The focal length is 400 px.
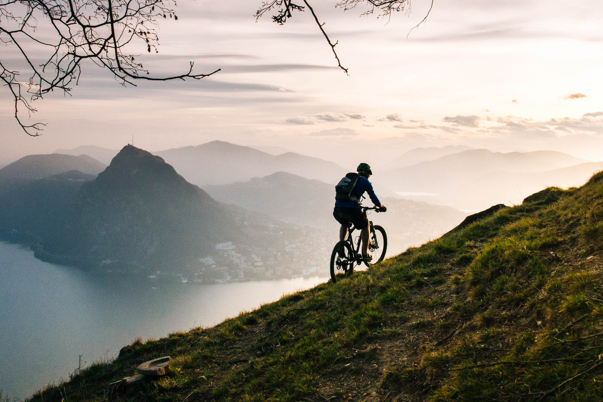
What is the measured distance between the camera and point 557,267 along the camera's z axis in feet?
17.7

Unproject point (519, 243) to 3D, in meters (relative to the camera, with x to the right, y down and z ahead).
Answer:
(3.53, 0.67, 6.44)

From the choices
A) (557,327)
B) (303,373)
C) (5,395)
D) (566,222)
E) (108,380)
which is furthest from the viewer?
(5,395)

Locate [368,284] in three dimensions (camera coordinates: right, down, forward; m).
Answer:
(1.37, 1.64, 8.25)

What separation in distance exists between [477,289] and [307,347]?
2753 mm

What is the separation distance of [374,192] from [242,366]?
14.0 ft

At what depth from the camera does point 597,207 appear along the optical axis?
653cm

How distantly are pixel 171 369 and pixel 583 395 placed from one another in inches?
243

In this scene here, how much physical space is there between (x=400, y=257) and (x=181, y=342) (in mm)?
5363

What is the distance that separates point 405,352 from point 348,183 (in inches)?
193

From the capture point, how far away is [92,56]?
3416 mm

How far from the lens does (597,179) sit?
893 centimetres

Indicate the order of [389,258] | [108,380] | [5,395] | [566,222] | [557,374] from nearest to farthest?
1. [557,374]
2. [566,222]
3. [108,380]
4. [389,258]
5. [5,395]

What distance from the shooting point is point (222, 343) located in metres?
8.41

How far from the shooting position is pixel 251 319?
30.6ft

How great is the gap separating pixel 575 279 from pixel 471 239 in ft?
14.2

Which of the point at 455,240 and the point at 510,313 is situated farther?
the point at 455,240

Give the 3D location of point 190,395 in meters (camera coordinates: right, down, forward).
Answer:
(-1.65, 2.88, 6.44)

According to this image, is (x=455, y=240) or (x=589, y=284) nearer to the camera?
(x=589, y=284)

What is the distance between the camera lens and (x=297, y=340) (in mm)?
7209

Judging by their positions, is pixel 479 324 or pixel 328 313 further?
pixel 328 313

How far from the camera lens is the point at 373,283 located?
818cm

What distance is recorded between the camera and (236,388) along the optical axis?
20.3ft
